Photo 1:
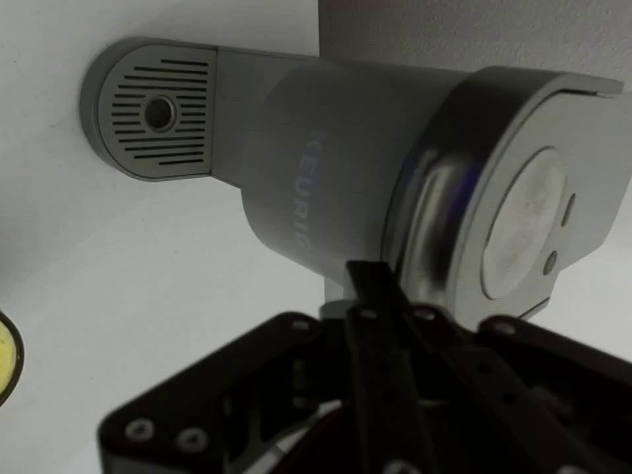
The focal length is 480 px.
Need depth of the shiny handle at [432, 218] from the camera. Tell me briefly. 16.9 cm or so.
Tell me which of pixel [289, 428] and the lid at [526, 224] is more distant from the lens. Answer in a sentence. The lid at [526, 224] is further away.
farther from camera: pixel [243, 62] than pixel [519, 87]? yes
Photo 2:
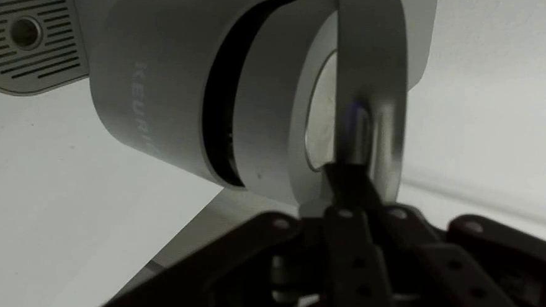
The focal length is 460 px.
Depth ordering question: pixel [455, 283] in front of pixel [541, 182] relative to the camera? yes
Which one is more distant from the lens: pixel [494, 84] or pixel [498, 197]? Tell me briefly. Pixel [498, 197], by depth.
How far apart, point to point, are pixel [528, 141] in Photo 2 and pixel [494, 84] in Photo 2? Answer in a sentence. It comes to 9.7 cm.
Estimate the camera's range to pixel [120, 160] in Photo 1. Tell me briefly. 35.4 cm from the camera.
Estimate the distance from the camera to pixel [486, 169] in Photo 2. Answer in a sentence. It's 69.3 cm away.
